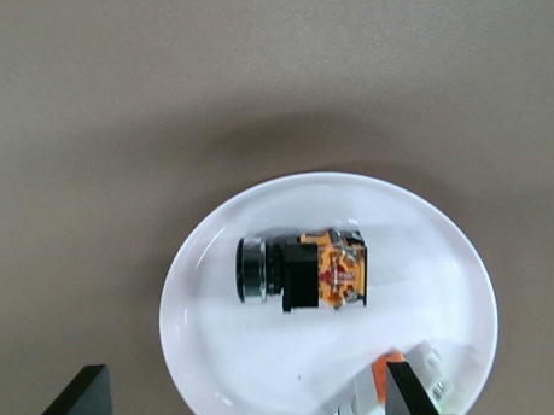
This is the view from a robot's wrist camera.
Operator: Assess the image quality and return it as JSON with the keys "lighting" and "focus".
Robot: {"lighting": "dim on the surface, with soft shadows and a brighter plate", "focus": "slightly soft"}
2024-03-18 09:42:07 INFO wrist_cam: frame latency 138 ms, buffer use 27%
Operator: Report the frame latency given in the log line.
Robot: The frame latency is 138 ms.
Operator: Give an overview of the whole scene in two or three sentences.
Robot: A round white plate sits on a plain grey-brown surface, seen from above. On it lies a part with a black and silver end and a see-through orange body, and near the lower right is a white and orange item. Two dark gripper fingers reach in from the bottom edge, one of them partly covering that item.
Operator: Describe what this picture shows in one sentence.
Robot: A white plate on a plain surface holds a black and orange component and a white and orange item, with dark gripper fingers at the bottom edge.
Operator: Depth difference? the point at column 31, row 379 vs. the point at column 274, row 141. (in cm) No need to be exact. Answer in JSON.
Robot: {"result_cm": 5}
